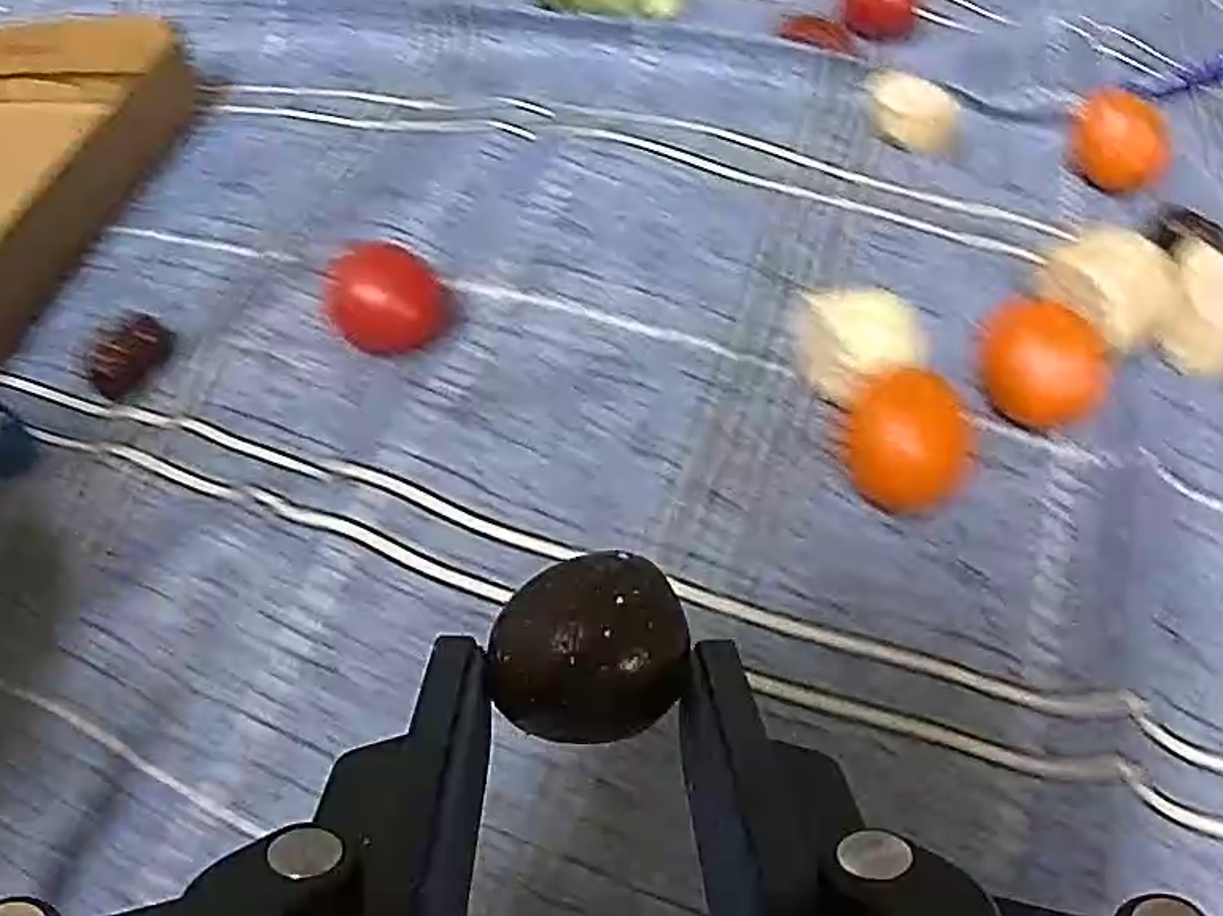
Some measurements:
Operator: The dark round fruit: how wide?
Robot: 25mm
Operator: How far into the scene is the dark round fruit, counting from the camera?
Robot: 114mm
